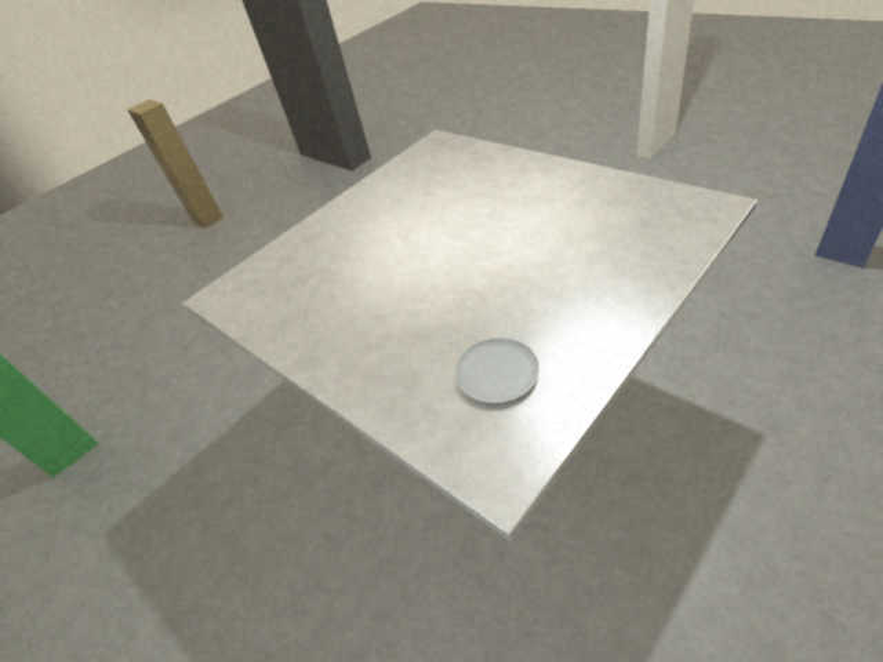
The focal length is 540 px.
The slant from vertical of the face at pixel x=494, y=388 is 90 degrees.
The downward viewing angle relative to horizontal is 44 degrees.
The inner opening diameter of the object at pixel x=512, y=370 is 17.9 cm.
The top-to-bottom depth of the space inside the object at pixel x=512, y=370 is 1.1 cm.
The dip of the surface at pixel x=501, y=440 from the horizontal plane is 0 degrees.
